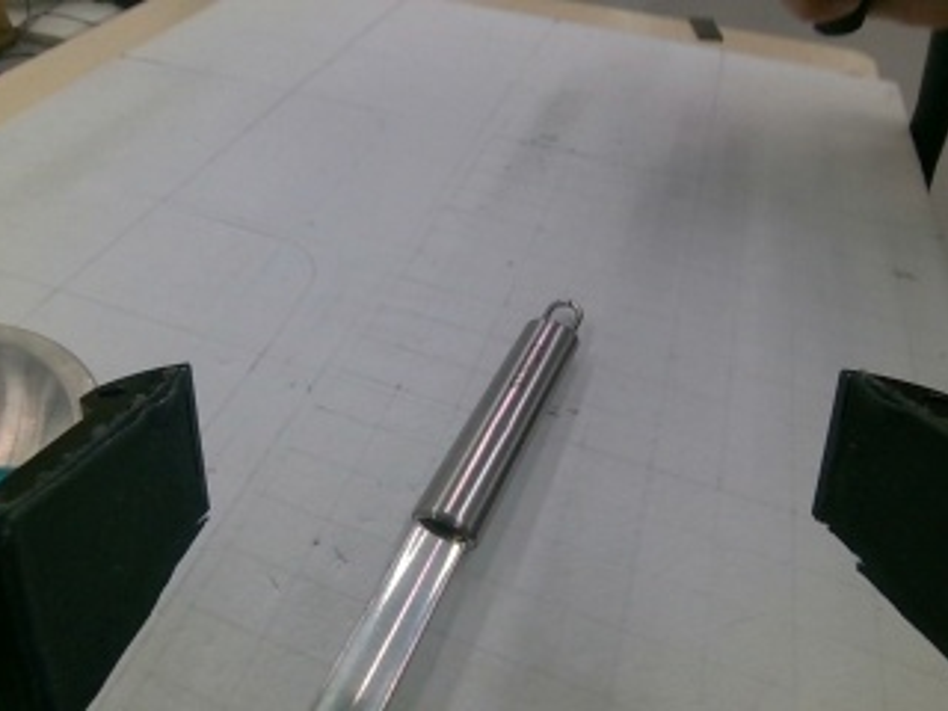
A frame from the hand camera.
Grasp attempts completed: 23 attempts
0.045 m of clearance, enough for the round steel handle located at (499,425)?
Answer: Yes.
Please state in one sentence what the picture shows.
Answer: The picture shows a shiny metal utensil lying on a marked white surface between two dark gripper fingers.
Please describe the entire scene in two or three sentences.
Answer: A metal utensil with a cylindrical handle and a small hanging loop lies on a white surface marked with faint lines. Two dark gripper fingers extend into view from the left and right sides. A round, shiny object is partly visible at the left edge, and part of a hand appears at the upper right.
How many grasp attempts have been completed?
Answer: A total of 23 grasp attempts have been completed.
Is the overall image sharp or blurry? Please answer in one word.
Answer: Blurry
